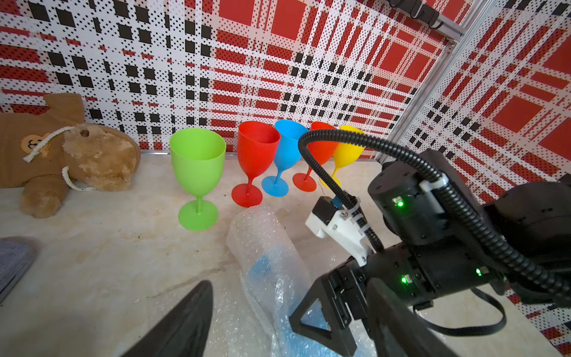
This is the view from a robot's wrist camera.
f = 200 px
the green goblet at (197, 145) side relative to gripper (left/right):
left
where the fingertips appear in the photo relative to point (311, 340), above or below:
above
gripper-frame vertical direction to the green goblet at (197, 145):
down
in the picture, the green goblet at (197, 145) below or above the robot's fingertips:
above
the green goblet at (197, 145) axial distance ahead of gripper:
272 millimetres
